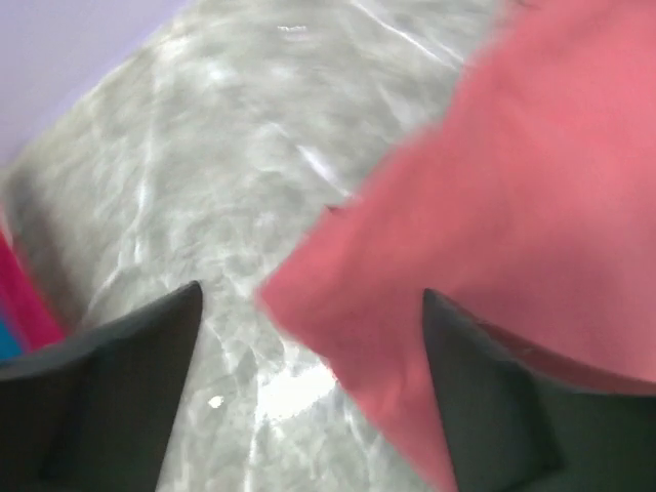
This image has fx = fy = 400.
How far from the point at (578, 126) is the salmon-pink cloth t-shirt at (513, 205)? 55 mm
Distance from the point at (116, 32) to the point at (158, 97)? 63 mm
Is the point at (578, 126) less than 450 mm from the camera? Yes
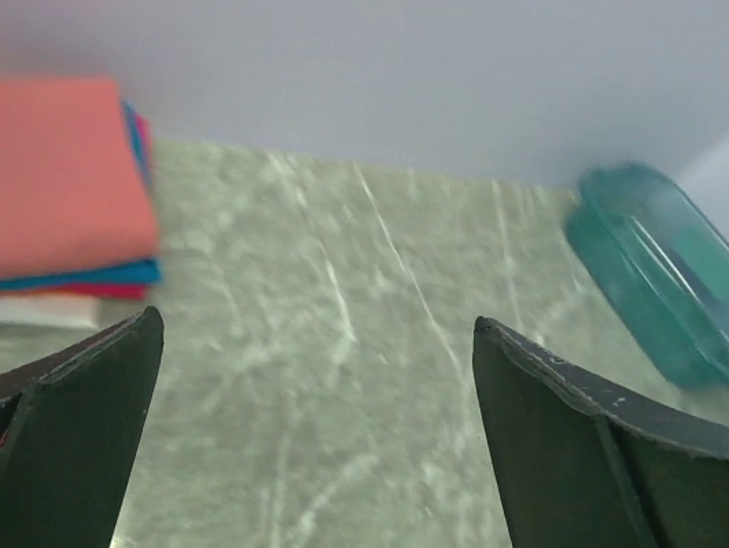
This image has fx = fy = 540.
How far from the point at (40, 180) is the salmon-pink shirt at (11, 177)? 21 mm
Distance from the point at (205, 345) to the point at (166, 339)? 36 mm
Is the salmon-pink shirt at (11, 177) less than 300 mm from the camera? No
